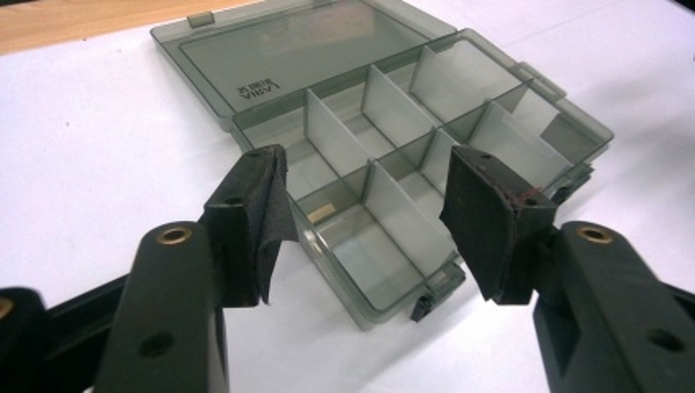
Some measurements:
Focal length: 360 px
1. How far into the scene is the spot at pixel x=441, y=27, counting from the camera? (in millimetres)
344 millimetres
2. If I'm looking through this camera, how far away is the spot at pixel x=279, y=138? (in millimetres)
238 millimetres
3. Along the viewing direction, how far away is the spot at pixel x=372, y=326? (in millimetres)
180 millimetres
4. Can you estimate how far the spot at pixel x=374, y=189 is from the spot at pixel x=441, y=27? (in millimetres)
231 millimetres
